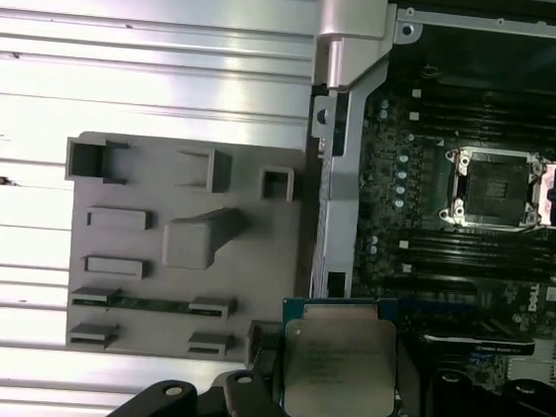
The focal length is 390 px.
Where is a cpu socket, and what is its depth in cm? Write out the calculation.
Position in the image: (492, 183)
Edge pixels: (450, 184), (535, 193)
Apparent size = sqrt((535 - 450)^2 + (193 - 184)^2) = 85 px
True size ≈ 8.2 cm
Depth = focal length * true size / apparent size = 390 * 8.2 / 85 = 37.6 cm
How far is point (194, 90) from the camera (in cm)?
37.2
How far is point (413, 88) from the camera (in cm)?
36.1
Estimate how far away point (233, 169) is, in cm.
37.3
